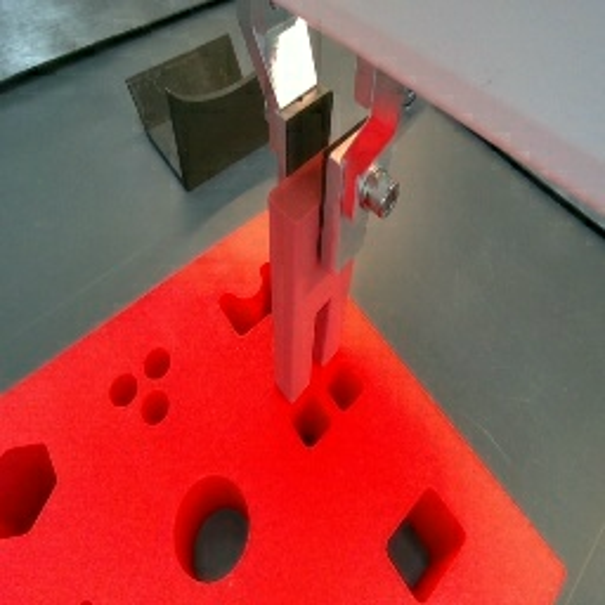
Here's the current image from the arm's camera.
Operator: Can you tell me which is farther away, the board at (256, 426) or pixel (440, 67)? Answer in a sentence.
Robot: As for the board at (256, 426) and pixel (440, 67), the farther away is the board at (256, 426).
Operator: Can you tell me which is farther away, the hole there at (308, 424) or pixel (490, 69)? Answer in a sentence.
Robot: As for the hole there at (308, 424) and pixel (490, 69), the farther away is the hole there at (308, 424).
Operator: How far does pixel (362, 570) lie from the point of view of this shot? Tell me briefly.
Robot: Pixel (362, 570) is at a depth of 0.168 m.
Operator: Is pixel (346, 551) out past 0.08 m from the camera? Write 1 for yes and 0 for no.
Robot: 1
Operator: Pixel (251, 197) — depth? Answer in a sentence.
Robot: The estimated depth of pixel (251, 197) from the camera is 0.346 m.
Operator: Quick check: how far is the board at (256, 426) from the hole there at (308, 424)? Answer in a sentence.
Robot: A straight line from the board at (256, 426) to the hole there at (308, 424) would be 0.034 m long.
